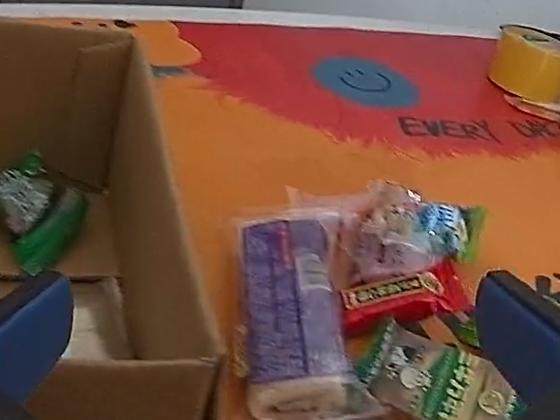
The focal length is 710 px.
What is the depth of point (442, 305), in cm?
32.1
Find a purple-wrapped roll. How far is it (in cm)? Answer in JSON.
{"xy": [296, 356], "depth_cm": 27.7}
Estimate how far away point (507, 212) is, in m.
0.462
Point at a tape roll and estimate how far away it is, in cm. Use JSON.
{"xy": [533, 65], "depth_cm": 62.7}
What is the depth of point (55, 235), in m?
0.307
